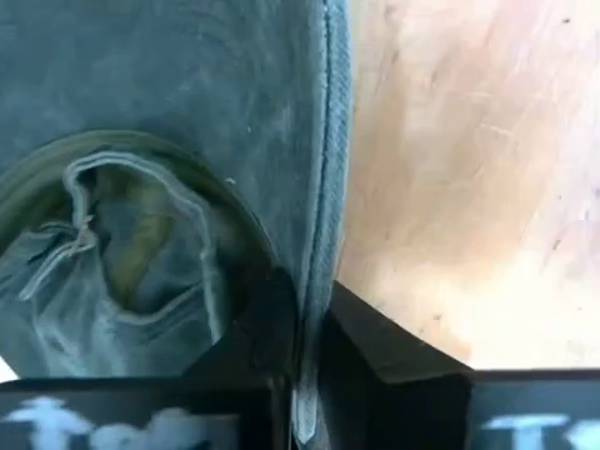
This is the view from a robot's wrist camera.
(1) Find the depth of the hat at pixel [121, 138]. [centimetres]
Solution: 13.3 cm.
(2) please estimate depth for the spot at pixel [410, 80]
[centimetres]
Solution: 10.7 cm.
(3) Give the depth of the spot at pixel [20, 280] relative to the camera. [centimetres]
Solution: 15.7 cm.
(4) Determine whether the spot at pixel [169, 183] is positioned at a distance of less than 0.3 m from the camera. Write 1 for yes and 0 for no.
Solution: 1
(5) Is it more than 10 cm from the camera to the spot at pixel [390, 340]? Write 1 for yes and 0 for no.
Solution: 0
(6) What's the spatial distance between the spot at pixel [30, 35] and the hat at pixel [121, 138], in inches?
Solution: 1.8 in.
